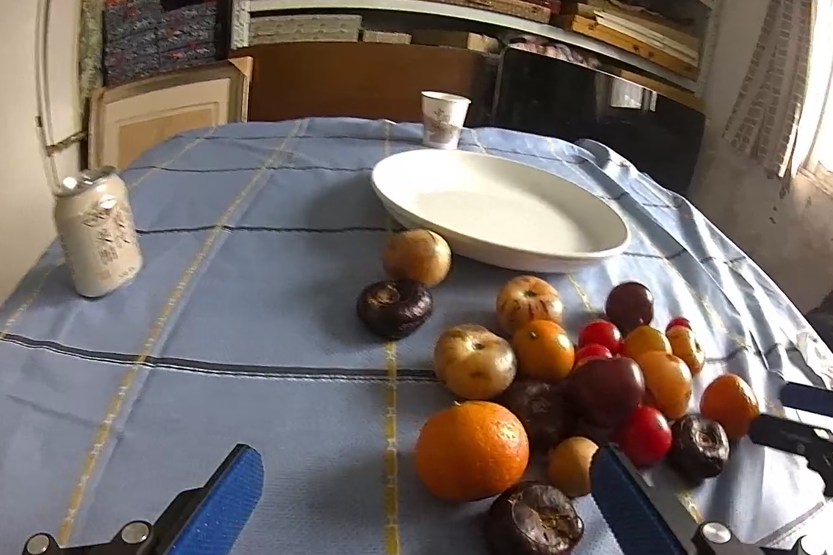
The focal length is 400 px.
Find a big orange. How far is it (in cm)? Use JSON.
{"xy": [472, 447], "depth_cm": 14.9}
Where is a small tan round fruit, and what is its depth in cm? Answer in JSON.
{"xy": [476, 362], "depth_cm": 20.2}
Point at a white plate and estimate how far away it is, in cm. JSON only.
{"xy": [501, 212], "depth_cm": 40.4}
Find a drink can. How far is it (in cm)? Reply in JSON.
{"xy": [92, 209], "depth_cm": 19.7}
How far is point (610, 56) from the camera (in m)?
1.179
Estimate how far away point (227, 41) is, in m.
1.008
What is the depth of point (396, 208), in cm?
30.2
